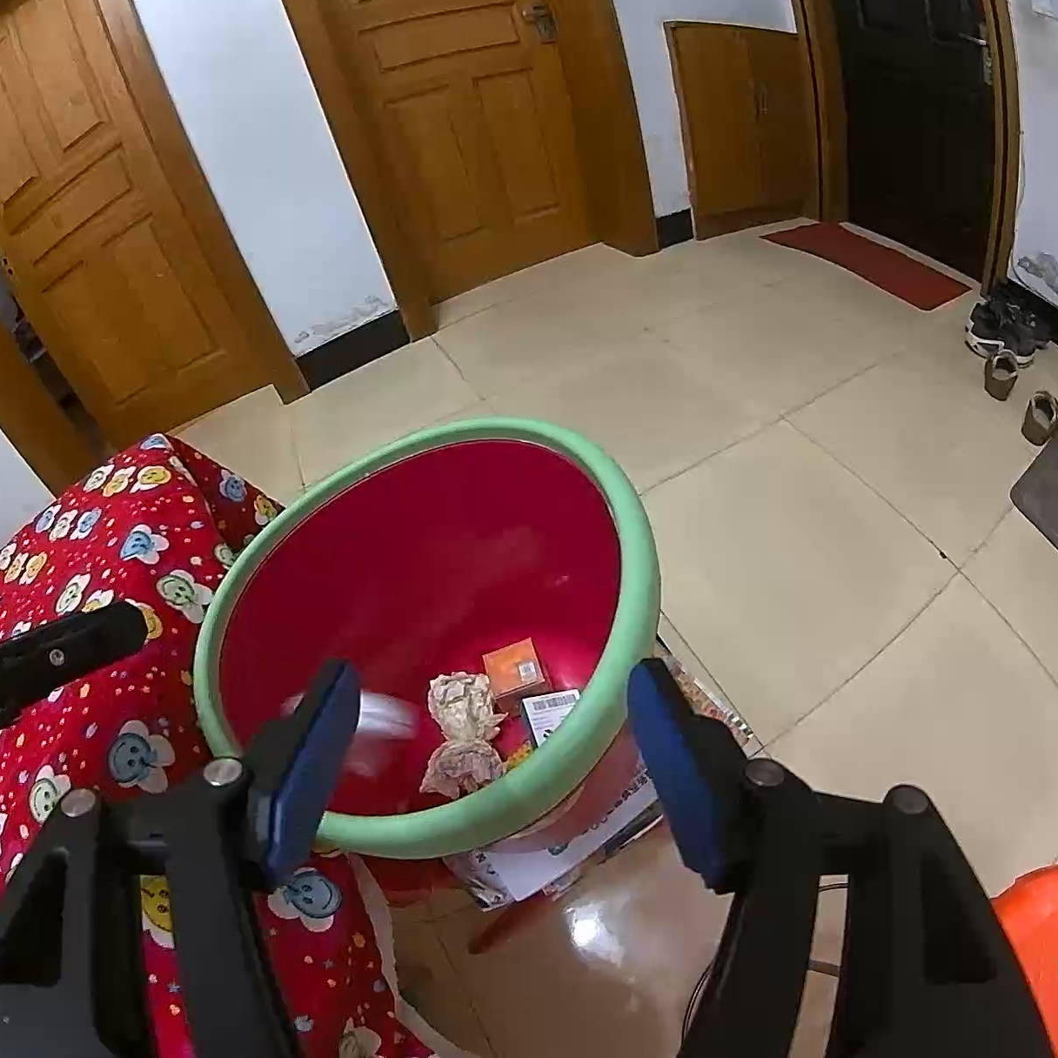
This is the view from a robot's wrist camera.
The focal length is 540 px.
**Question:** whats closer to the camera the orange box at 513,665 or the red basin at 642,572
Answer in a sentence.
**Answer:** In the depth comparison of the orange box at 513,665 and the red basin at 642,572, the closer one is the red basin.

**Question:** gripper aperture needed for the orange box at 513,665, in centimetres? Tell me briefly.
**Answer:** For the orange box at 513,665, the width is 4.3 cm.

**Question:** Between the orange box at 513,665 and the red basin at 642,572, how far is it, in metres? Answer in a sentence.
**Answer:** The distance of the red basin at 642,572 from the orange box at 513,665 is about 0.241 m.

